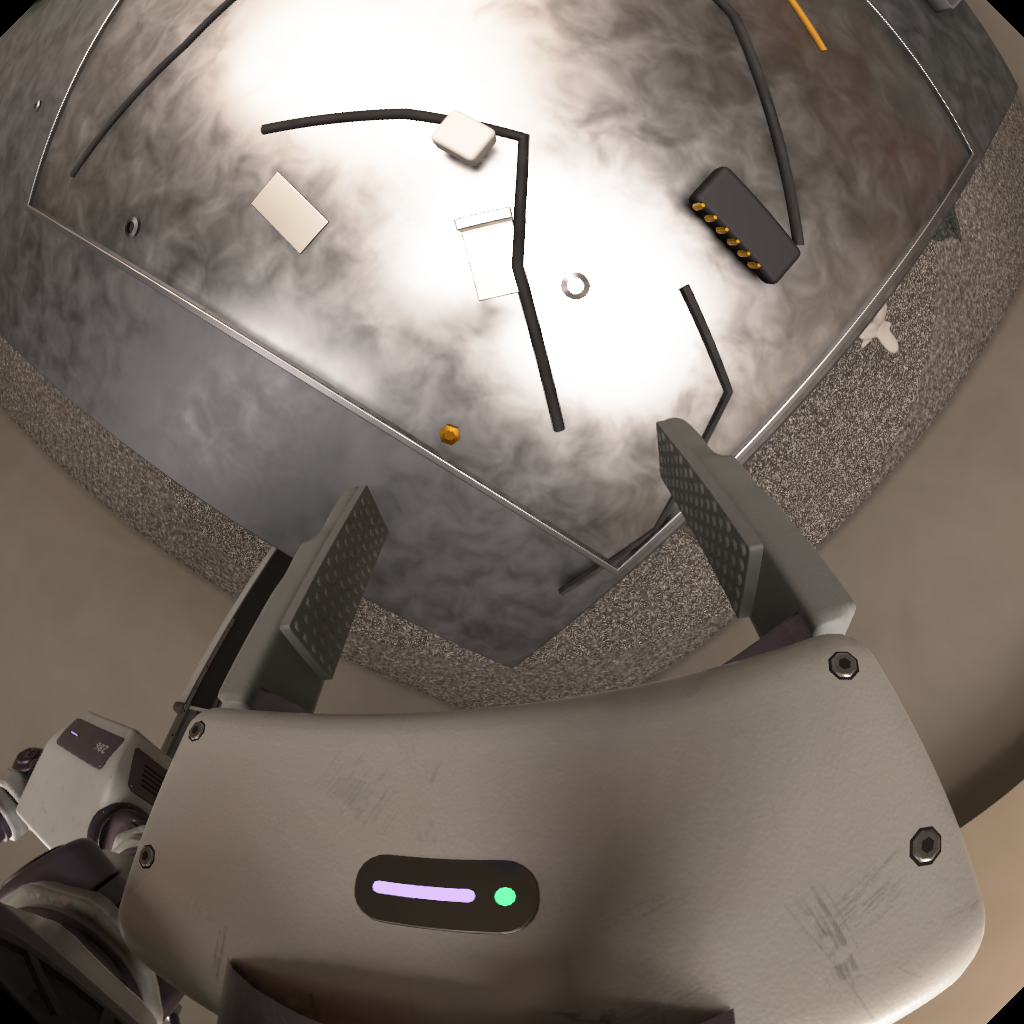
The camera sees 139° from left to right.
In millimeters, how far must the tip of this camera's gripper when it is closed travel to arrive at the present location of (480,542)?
458

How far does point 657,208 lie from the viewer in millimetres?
338

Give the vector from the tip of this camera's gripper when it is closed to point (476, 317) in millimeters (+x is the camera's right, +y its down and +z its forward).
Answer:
(-38, -194, 266)

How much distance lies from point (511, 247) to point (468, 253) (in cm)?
4.4

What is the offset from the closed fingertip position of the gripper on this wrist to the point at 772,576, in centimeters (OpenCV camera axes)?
(5.1, 2.4, -7.4)

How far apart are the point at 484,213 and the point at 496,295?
0.092 metres

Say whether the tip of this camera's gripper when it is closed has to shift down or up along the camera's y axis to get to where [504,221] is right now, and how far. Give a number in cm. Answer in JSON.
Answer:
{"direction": "up", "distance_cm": 26.7}

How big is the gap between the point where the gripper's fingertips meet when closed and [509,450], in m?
0.357

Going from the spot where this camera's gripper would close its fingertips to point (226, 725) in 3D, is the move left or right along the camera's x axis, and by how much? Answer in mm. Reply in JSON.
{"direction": "left", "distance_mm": 46}

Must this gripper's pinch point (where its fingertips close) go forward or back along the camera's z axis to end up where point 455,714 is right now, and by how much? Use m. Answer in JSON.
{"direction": "back", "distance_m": 0.097}

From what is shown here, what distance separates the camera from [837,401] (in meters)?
1.157

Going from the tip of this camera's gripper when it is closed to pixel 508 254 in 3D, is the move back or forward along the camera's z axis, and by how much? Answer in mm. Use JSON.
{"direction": "forward", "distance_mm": 225}

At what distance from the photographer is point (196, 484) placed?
21.51 inches

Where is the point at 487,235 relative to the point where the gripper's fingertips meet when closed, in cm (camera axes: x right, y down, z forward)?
(-2.5, -26.7, 21.4)

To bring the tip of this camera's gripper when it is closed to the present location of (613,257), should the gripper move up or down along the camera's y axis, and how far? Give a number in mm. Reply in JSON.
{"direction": "up", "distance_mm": 252}

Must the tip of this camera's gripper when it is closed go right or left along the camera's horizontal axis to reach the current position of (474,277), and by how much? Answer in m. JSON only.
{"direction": "left", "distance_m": 0.039}

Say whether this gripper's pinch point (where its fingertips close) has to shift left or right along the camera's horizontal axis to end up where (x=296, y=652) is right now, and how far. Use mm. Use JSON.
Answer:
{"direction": "left", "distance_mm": 55}

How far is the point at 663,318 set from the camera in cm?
40.5

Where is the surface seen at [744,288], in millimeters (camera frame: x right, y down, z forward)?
(262, -252, 377)
